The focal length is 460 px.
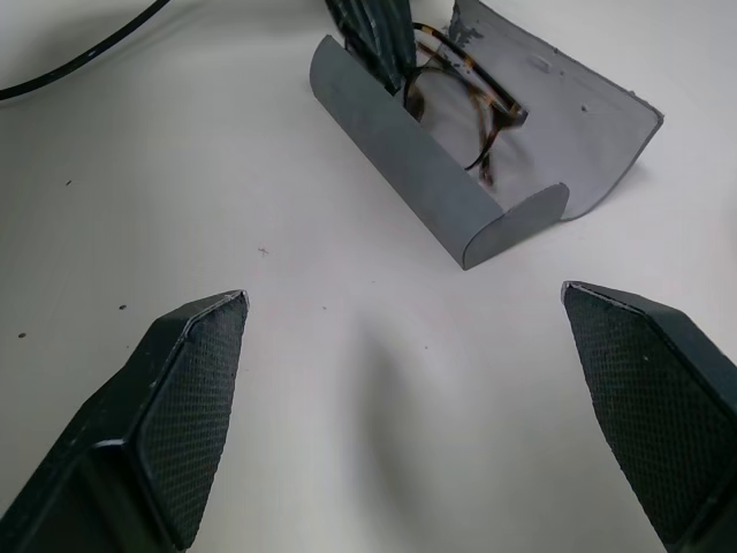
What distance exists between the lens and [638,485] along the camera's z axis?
0.074 metres

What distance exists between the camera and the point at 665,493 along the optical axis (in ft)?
0.221

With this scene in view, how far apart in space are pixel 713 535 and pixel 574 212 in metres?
0.183

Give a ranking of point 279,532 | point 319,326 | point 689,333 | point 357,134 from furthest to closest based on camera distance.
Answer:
point 357,134, point 319,326, point 279,532, point 689,333

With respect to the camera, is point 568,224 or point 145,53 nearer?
point 568,224

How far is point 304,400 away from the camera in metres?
0.163

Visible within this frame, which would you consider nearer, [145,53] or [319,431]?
[319,431]

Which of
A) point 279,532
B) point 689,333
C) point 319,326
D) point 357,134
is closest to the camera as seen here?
point 689,333

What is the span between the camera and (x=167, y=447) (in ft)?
0.205

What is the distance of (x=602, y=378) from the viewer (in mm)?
85

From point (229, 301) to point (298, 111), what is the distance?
205 millimetres

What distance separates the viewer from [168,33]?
306mm

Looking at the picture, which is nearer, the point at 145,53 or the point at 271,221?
the point at 271,221

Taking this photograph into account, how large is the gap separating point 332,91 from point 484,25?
97 millimetres

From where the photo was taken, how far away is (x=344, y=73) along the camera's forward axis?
0.239m

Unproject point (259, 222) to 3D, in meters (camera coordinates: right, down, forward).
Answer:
(-0.049, -0.025, 0.214)

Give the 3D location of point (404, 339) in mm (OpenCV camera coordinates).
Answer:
(16, 25, 179)

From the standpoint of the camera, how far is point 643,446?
72mm

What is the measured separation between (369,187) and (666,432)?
7.24 inches

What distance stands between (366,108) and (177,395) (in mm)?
192

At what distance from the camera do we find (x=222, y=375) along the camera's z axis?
0.083 m

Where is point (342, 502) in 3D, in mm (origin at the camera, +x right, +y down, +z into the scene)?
(-7, 71, 143)

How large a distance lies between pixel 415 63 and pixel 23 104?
224 millimetres
